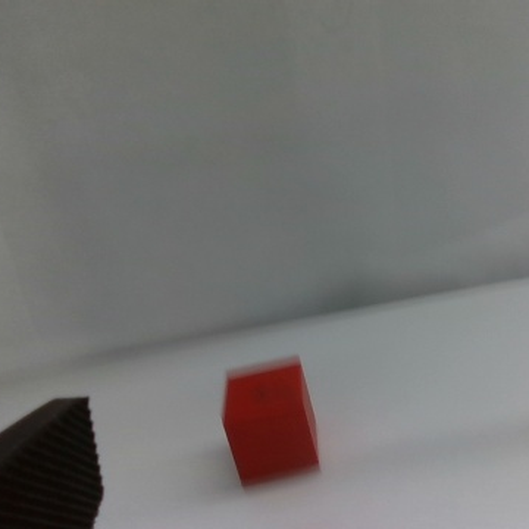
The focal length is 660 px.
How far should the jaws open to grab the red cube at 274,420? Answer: 5 cm
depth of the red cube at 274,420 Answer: 40 cm
